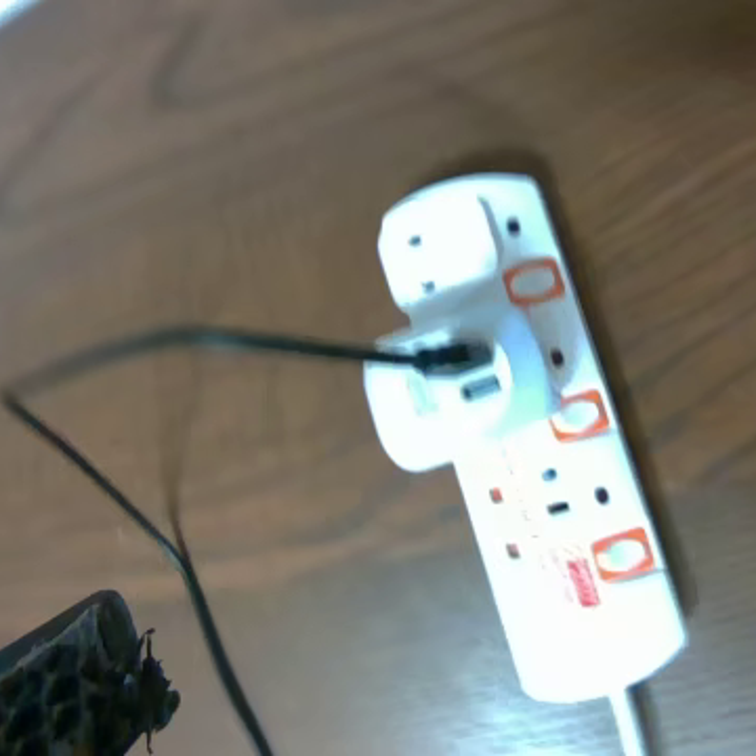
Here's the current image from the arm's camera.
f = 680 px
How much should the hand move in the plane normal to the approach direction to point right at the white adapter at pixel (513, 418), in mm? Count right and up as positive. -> (20, -43)
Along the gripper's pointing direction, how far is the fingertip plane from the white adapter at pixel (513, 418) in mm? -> 140
